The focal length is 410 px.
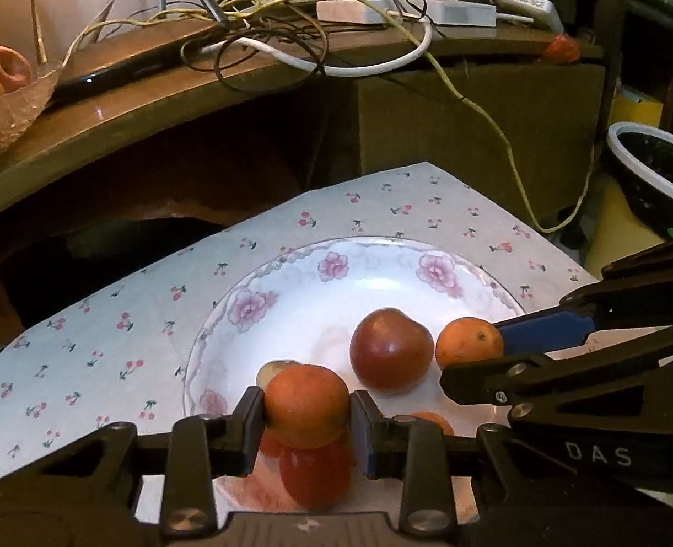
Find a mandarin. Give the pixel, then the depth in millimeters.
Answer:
(306, 405), 131 millimeters

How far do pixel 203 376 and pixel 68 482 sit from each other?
139 millimetres

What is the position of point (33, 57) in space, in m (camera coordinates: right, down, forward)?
(-0.368, -0.282, 0.355)

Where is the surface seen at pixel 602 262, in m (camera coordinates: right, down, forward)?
(0.424, -0.024, 0.554)

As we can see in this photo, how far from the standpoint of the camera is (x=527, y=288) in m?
0.258

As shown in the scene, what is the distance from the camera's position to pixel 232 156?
39.5 centimetres

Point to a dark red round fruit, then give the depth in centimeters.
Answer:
[391,350], 18.7 centimeters

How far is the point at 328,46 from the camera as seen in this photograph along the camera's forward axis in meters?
0.279

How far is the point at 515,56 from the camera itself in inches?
15.22

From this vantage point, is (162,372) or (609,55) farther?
(609,55)

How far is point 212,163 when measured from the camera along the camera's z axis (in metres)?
0.369

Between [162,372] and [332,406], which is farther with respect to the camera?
[162,372]

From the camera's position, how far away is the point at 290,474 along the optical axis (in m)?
0.150

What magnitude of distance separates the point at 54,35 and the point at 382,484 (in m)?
0.668

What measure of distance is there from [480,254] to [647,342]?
204 mm

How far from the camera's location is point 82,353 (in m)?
0.241

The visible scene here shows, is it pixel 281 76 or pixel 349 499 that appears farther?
pixel 281 76

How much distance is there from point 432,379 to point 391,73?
250mm

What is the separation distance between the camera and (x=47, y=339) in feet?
0.820
